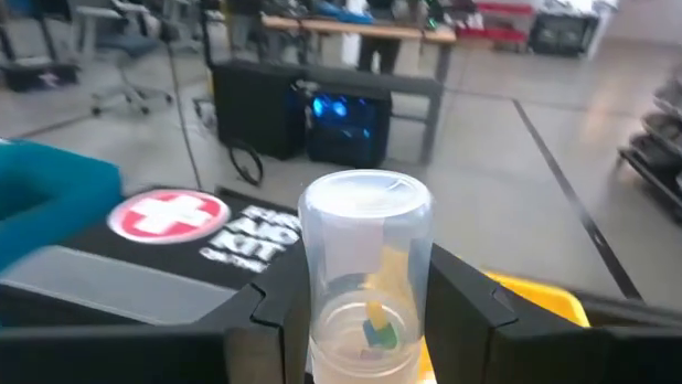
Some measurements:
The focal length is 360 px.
What distance is the surface at 298,81 from the camera at?
2.22 m.
I want to know how far the surface at 638,181 is from the camera.
2.44 m.
Give me the depth of the surface at 341,219.
0.08 m.
If you stretched a string from the surface at 341,219 straight to the surface at 638,181, how long would it be?
3.10 m.
So which is further, the surface at 344,81 or the surface at 545,96?
The surface at 545,96.
Range to the surface at 531,148?
2.85 m.
Could you estimate how far the surface at 554,269 is from the camera?
1.62 m.
